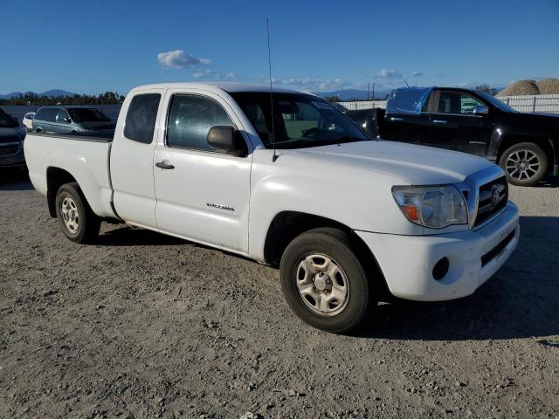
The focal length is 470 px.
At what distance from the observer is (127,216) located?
4.84 meters

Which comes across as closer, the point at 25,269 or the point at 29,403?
the point at 29,403

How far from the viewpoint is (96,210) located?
201 inches

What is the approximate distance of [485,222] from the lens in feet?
11.0

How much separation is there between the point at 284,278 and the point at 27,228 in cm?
461

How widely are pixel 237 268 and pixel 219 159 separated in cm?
132

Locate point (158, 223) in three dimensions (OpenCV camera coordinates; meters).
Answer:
(-1.16, 0.13, 4.50)

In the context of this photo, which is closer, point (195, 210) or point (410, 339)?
point (410, 339)

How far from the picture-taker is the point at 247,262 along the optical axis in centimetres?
489

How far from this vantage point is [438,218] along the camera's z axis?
9.95ft

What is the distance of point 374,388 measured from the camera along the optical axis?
110 inches

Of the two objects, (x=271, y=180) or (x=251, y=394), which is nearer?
(x=251, y=394)

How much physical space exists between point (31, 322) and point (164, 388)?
1.56 metres

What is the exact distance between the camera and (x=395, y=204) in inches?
117

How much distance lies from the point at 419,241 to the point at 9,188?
31.9 feet

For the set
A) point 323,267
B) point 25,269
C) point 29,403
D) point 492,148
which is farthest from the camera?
point 492,148

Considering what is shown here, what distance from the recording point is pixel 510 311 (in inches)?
146

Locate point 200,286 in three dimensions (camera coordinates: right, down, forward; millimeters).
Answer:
(-729, 713, 4312)

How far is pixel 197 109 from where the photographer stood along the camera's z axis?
4.23 m

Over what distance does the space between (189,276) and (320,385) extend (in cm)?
212

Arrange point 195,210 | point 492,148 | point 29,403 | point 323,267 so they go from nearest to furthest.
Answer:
point 29,403
point 323,267
point 195,210
point 492,148

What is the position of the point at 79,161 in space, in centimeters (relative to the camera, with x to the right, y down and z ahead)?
(-220, -53, 516)

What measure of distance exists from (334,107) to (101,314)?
303 cm
